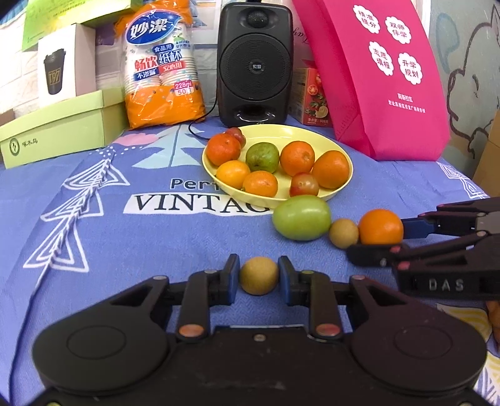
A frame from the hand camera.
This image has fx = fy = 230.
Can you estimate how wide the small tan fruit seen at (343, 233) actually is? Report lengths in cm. around 2.7 cm
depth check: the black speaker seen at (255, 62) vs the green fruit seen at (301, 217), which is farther the black speaker
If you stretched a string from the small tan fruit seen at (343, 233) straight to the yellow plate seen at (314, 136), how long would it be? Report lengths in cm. around 21.0 cm
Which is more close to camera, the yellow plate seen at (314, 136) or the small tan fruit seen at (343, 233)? the small tan fruit
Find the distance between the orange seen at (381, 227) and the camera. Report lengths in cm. around 17.6 cm
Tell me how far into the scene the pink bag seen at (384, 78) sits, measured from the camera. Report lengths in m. around 0.333 m
